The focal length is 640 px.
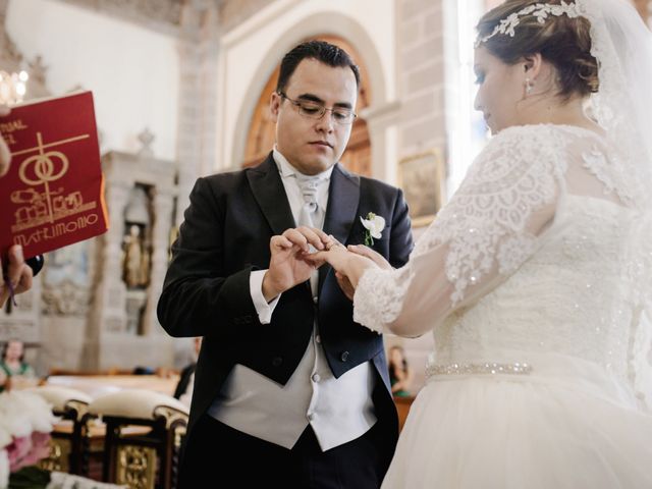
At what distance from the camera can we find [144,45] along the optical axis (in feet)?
35.9

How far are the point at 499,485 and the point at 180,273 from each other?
3.23 ft

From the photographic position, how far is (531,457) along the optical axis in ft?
4.52

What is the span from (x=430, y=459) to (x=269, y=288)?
57 centimetres

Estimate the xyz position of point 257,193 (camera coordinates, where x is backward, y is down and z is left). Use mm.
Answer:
(-1922, -155, 207)

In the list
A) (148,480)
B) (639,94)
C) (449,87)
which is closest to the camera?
(639,94)

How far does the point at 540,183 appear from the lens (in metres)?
1.44

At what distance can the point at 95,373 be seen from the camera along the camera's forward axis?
354 inches

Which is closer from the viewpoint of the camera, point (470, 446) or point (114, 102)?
point (470, 446)

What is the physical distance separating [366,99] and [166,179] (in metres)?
4.49

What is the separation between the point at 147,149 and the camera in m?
10.6

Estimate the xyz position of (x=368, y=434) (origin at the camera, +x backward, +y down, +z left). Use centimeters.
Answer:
(-184, 55, -12)

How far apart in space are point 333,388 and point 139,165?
31.1 ft

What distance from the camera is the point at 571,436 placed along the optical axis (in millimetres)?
1381

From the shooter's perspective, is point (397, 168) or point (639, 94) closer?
point (639, 94)

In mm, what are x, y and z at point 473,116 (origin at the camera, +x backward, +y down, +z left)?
(-6473, -1299, -1496)

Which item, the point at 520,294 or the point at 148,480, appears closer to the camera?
the point at 520,294

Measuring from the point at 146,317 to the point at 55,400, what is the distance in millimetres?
6450

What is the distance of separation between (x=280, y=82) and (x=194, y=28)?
10155 mm

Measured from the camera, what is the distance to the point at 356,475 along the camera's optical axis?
5.77 ft

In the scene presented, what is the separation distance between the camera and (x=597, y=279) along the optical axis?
1.52m

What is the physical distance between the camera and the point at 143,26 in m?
10.9

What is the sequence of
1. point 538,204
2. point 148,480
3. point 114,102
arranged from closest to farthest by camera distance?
point 538,204, point 148,480, point 114,102
